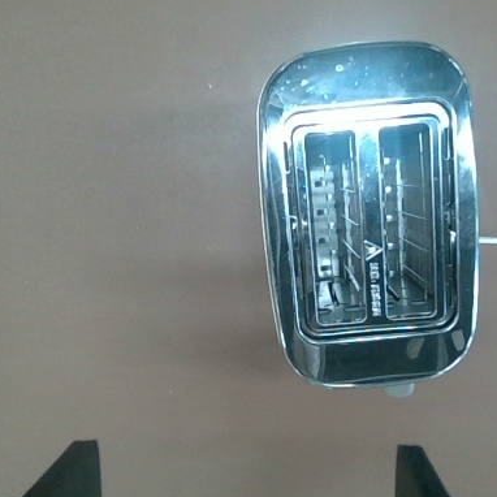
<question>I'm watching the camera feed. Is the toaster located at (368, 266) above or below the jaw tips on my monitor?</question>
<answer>above</answer>
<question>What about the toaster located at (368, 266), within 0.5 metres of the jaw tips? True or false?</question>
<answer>true</answer>
